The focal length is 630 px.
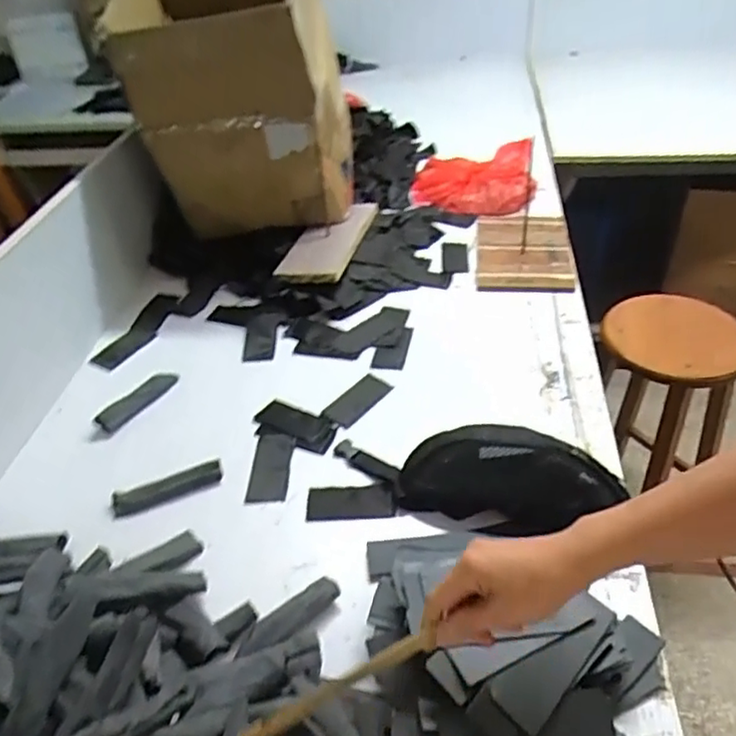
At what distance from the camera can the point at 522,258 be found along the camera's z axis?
1.297 m

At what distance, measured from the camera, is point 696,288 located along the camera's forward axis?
195.4 cm

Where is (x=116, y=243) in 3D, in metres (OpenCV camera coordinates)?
(-0.483, -0.239, 1.220)

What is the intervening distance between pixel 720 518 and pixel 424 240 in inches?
39.85

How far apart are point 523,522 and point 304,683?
1.140 feet

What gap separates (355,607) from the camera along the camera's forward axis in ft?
2.425

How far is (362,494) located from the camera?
0.861 metres

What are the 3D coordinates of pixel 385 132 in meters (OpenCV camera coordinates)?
(0.043, -0.569, 1.533)

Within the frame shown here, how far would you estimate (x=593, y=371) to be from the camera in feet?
3.406

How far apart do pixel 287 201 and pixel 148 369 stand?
1.385 feet

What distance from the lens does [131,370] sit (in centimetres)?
109.6

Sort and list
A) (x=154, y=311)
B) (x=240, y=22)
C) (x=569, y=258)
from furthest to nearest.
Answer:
(x=569, y=258), (x=154, y=311), (x=240, y=22)

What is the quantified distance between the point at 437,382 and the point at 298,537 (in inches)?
13.65

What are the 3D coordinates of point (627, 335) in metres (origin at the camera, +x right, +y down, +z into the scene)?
(0.576, -0.073, 1.409)

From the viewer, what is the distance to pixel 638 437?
1.721 meters

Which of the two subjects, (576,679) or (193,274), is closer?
(576,679)

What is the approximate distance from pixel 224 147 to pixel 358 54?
1.043 metres

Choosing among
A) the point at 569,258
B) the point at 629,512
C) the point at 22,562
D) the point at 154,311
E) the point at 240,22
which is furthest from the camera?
the point at 569,258

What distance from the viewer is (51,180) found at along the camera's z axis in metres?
2.089

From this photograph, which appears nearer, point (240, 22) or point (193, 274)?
point (240, 22)

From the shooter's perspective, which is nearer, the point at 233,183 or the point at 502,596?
the point at 502,596

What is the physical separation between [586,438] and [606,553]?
1.561ft

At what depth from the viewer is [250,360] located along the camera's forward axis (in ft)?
3.557
